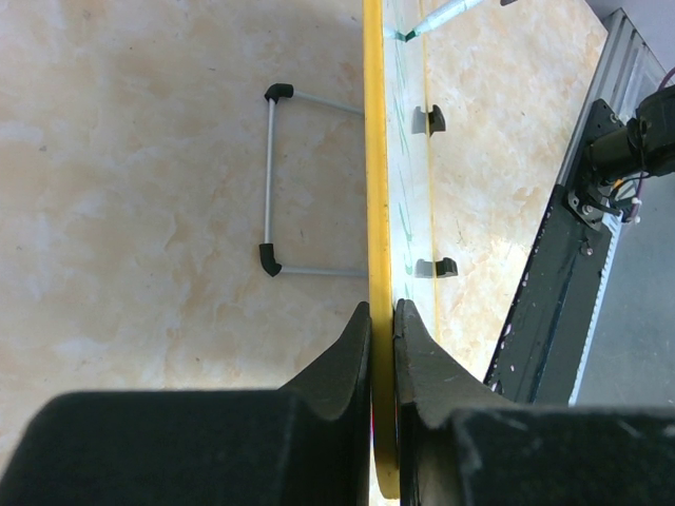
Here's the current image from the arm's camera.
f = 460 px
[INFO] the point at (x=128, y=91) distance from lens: 33.4 cm
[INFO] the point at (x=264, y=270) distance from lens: 35.6 cm
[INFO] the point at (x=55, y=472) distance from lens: 4.2 cm
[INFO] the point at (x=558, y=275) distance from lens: 51.2 cm
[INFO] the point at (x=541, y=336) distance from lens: 48.2 cm
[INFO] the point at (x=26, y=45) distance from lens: 31.1 cm
